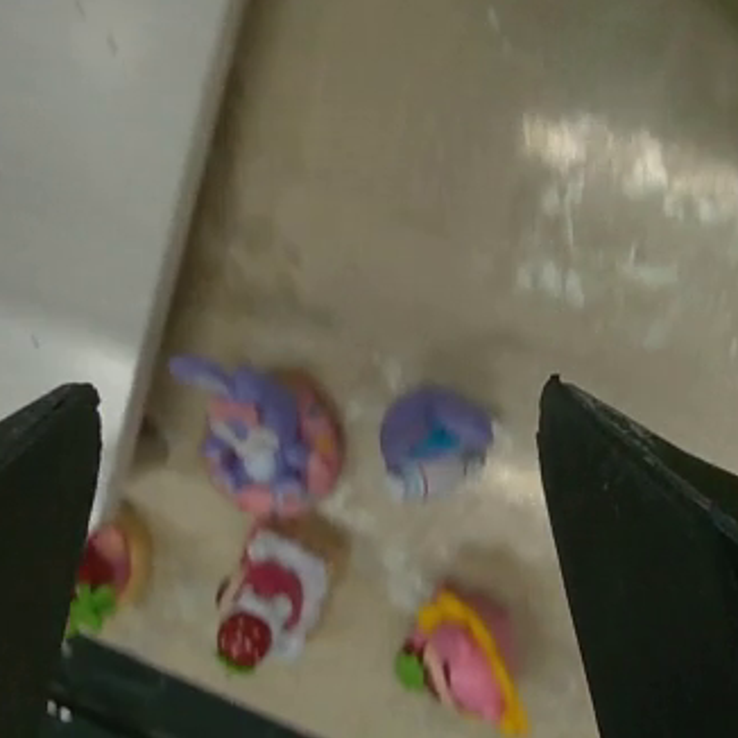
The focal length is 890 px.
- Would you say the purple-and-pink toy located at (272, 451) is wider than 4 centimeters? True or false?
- true
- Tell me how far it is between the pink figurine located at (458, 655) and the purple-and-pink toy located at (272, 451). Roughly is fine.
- about 11 centimeters
